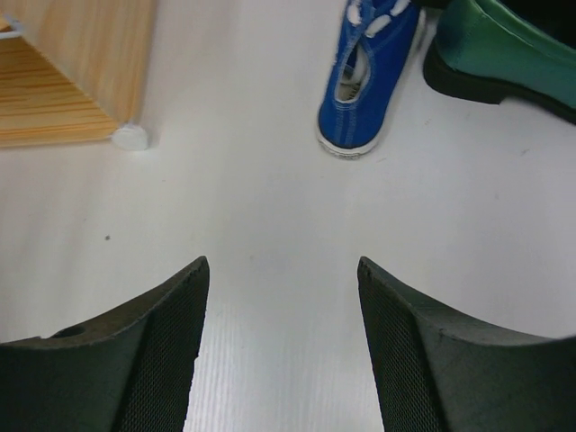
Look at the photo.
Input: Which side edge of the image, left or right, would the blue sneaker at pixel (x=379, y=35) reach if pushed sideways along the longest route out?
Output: left
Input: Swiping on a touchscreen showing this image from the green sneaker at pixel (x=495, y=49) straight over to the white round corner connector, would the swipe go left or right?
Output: left
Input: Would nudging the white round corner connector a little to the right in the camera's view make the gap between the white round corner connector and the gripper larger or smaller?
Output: smaller
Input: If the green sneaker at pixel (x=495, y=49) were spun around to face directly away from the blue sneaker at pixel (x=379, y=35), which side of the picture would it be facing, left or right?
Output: right
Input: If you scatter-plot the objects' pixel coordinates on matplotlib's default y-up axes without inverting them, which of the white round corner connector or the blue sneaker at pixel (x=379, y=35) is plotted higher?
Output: the white round corner connector
